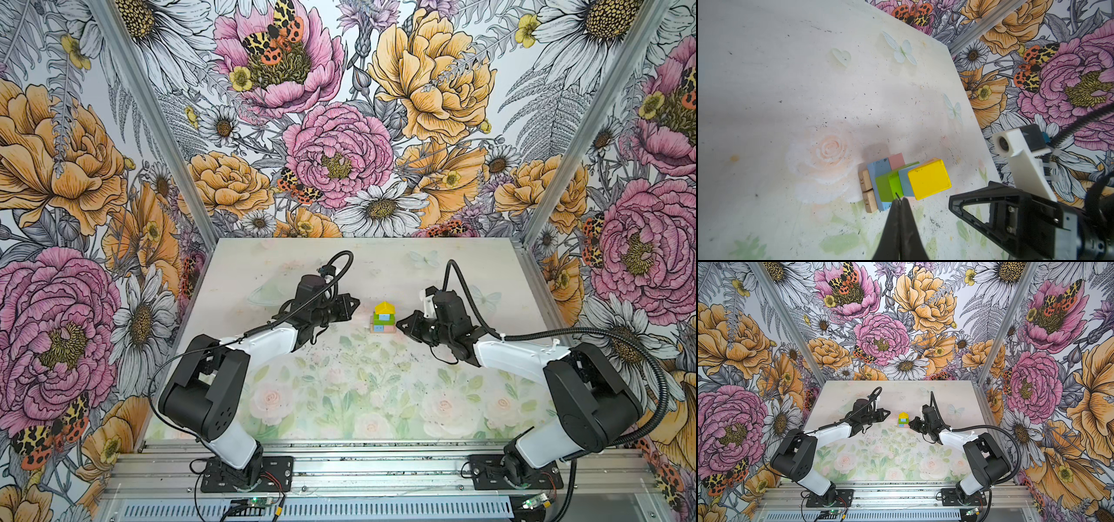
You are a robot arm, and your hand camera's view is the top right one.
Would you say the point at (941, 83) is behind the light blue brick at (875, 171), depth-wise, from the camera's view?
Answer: yes
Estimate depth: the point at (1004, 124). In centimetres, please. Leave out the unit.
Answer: 61.2
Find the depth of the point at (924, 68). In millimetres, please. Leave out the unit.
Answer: 445
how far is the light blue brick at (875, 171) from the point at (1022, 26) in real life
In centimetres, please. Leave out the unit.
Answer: 71.3
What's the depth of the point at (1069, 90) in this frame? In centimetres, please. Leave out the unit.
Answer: 47.6
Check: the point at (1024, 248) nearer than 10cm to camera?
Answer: no
